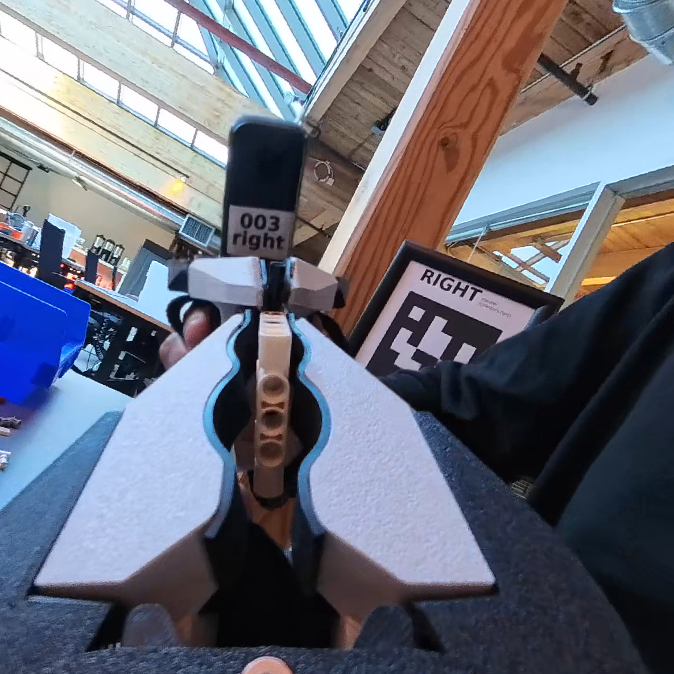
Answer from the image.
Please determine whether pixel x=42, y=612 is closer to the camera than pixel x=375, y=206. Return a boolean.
True
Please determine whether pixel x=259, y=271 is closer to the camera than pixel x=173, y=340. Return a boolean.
True
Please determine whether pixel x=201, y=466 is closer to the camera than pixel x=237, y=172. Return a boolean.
True
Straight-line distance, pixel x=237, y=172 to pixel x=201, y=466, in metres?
0.222 m.
